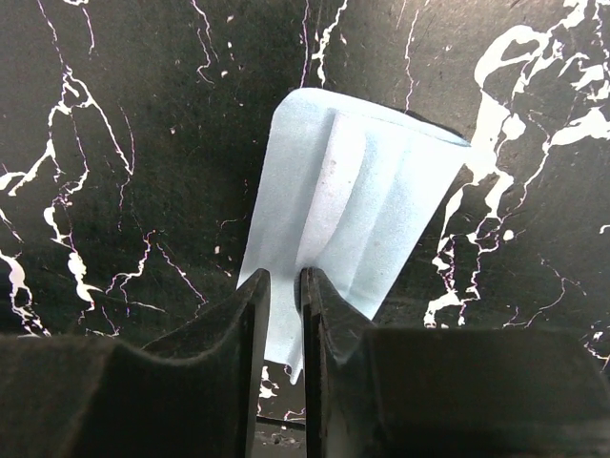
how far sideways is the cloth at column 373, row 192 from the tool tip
3.4 centimeters to the right
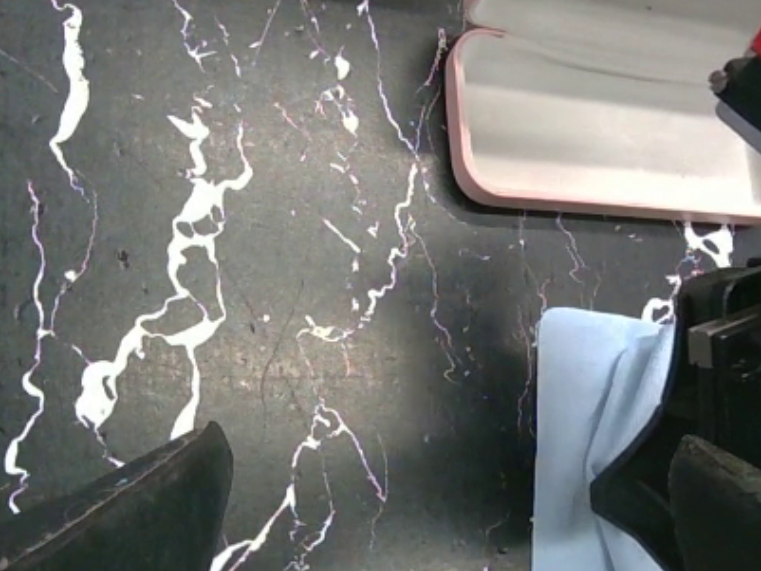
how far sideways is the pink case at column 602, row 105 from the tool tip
6.4 centimeters to the right
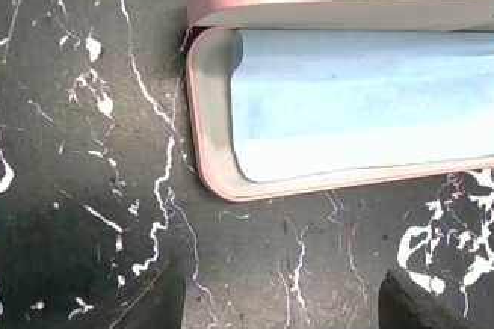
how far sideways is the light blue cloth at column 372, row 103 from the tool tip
3.9 centimeters to the right
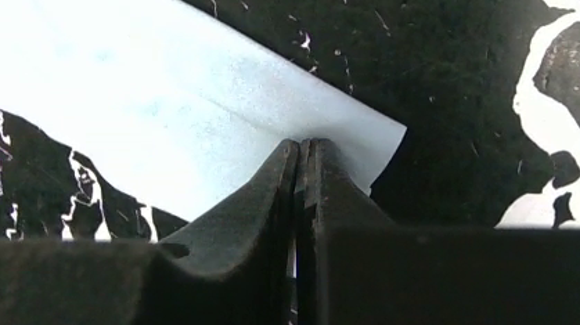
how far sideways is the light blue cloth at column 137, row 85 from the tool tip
4.9 centimeters to the left
